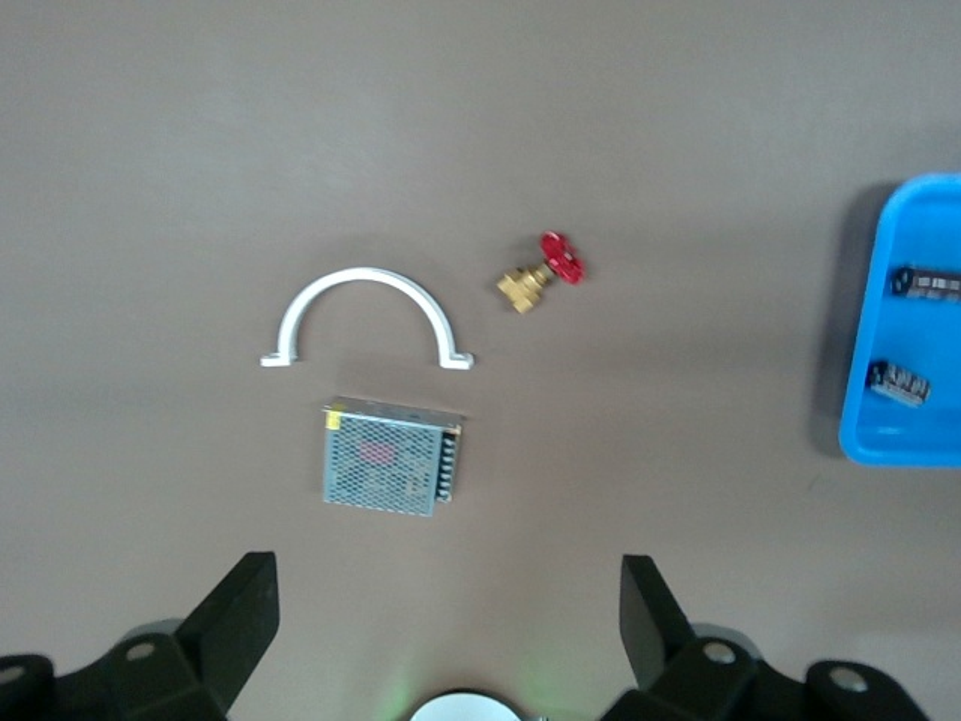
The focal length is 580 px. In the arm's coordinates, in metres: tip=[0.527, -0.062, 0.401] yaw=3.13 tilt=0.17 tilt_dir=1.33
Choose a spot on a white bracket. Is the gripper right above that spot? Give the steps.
White bracket: pixel (458, 361)
Spot straight below the gripper: (491, 324)
Gap right in the image ~ -0.030 m
Gap up in the image ~ -0.031 m
Image right, in the arm's axes = (cos(yaw), sin(yaw)) = (cos(3.13), sin(3.13)) = (-1.000, 0.012)
Image up, in the arm's axes = (-sin(yaw), cos(yaw)) = (-0.012, -1.000)
Move = gap right * image right + gap up * image up = -0.030 * (-1.000, 0.012) + (-0.031) * (-0.012, -1.000) = (0.030, 0.031) m
Goal = tip + move = (0.527, -0.062) + (0.030, 0.031) = (0.557, -0.031) m
Length of the move = sqrt(0.030**2 + 0.031**2) = 0.043 m
Lined up (within 0.02 m)? 0.043 >= 0.02, so no
